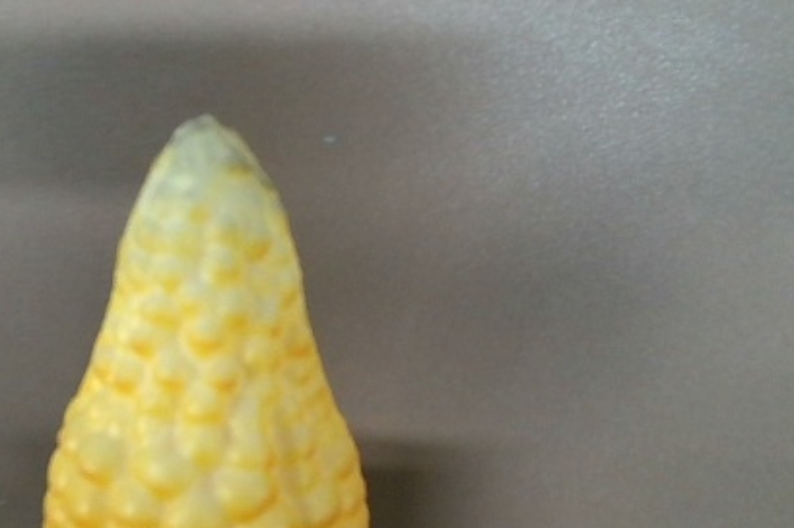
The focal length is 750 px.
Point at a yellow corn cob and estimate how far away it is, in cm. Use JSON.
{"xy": [208, 523], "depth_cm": 8.9}
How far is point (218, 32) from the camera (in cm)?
15.3
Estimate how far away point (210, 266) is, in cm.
9.3
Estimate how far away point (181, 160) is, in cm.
9.8
